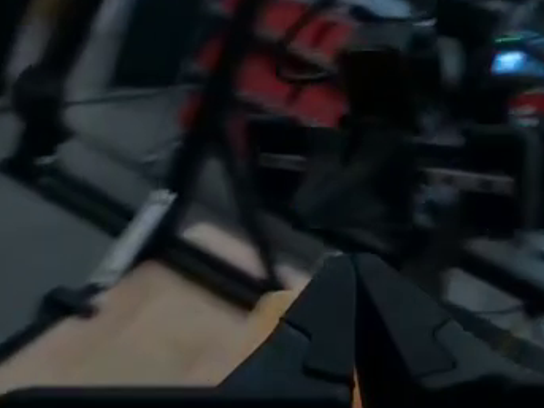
| sensor-to-spot at (460, 338) distance | 6.8 cm |
| distance from camera to the spot at (18, 291) | 176.1 cm |
| the spot at (18, 57) distance from lens | 303.3 cm |
| the spot at (235, 310) distance from lens | 73.8 cm |
| range to the spot at (383, 204) | 29.7 cm |
| deeper object, the spot at (145, 0) vs the spot at (362, 153) | the spot at (145, 0) |
